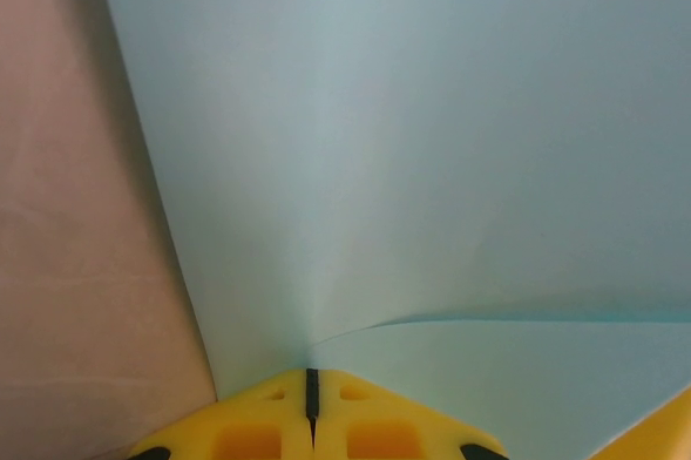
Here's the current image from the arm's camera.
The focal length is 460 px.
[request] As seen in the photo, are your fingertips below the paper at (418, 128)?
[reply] Yes
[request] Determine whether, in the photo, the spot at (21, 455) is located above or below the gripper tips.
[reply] Below
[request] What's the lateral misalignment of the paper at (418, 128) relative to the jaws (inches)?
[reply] Right by 0.7 in
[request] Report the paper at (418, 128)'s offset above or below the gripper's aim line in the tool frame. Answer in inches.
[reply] Up by 2.0 in
